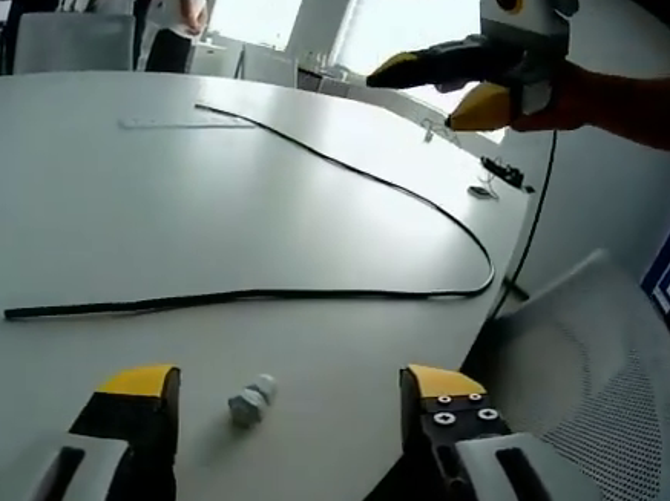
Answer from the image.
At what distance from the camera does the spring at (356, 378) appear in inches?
Not visible.
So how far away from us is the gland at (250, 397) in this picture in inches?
Roughly 6.8 inches.
